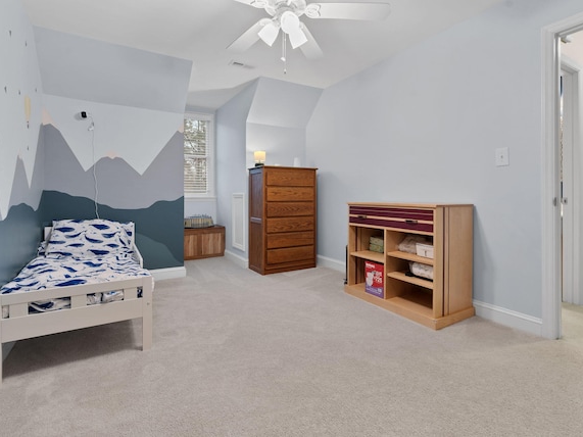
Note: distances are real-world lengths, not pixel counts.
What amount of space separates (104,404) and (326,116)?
3.71m

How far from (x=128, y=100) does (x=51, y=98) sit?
2.22 ft

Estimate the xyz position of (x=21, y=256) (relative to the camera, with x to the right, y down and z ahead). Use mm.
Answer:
(-1938, 275, 2305)

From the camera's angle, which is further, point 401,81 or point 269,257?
point 269,257

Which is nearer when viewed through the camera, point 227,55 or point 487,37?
point 487,37

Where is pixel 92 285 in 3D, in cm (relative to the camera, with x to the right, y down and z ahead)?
(-114, 38, 185)

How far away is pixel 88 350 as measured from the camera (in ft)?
6.50

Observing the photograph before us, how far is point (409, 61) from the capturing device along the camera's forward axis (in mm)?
3017

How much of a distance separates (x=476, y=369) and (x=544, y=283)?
871mm

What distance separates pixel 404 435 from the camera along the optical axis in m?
1.27

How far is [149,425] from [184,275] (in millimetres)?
2617

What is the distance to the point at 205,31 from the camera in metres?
2.71

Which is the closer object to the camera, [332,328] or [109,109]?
[332,328]

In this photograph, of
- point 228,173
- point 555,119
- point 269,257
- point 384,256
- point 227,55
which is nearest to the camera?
point 555,119

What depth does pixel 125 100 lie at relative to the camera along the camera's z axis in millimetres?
3443

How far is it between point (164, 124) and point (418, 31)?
2.77 metres

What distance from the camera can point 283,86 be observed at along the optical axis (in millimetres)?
4015

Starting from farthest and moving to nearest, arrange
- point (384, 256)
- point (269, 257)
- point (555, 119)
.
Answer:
point (269, 257)
point (384, 256)
point (555, 119)

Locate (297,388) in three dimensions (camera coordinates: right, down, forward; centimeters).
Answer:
(3, 84, 158)

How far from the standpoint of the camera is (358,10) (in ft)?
6.30

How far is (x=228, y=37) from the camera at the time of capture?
2.82 metres

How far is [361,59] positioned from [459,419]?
10.3 ft

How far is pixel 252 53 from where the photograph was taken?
10.4 ft
